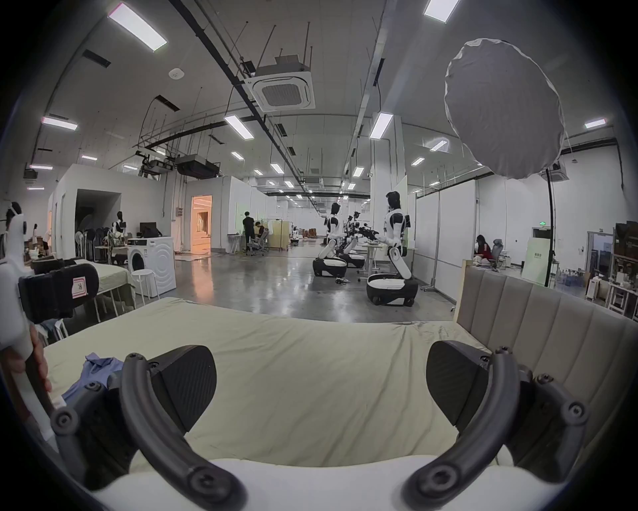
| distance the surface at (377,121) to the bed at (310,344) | 4.4 meters |
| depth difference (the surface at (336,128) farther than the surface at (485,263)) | 2.8 meters |
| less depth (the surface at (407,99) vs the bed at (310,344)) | the bed at (310,344) |
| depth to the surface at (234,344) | 0.7 meters |
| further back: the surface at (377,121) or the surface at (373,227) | the surface at (373,227) |
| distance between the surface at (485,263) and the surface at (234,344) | 5.2 meters |
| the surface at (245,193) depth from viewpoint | 7.8 meters |
